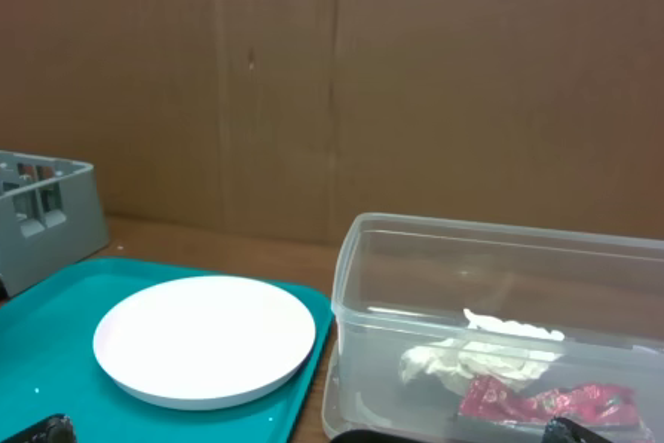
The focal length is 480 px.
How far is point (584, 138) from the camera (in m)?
0.514
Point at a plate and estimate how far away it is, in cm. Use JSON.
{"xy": [207, 341], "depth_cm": 42.8}
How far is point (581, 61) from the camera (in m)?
0.484
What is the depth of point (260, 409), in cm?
35.9
